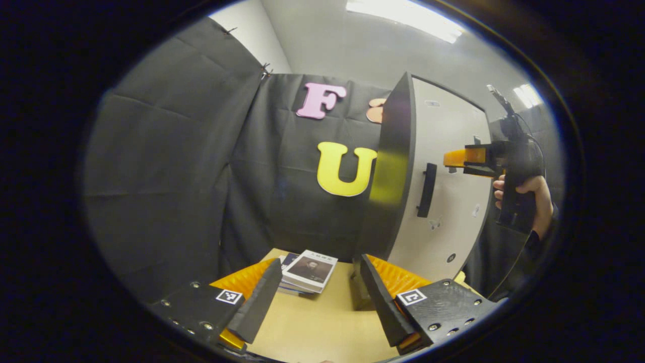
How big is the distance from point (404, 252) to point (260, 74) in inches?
55.56

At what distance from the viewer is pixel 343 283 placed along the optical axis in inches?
24.72

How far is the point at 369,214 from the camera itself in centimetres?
64.0

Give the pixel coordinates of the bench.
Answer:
(312, 322)

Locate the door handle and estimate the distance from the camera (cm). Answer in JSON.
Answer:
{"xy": [427, 190], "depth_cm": 33.5}

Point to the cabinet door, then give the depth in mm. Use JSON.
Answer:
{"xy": [454, 201], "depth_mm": 354}

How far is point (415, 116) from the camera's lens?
0.360m

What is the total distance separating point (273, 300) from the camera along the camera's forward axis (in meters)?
0.437

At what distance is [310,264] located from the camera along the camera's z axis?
0.595m

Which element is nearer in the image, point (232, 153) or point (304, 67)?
point (232, 153)

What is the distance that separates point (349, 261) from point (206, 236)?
83.7 centimetres

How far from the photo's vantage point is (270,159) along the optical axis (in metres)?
0.870

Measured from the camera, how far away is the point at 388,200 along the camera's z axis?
1.494ft

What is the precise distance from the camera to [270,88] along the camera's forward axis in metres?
0.903

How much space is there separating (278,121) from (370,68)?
1.955 m

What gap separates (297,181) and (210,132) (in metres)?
0.559

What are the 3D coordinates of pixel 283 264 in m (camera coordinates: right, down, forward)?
(-0.163, 0.389, 0.593)

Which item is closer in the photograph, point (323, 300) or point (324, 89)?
point (323, 300)

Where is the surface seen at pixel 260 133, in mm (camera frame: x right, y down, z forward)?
(-357, -333, 856)

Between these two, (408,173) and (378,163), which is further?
(378,163)
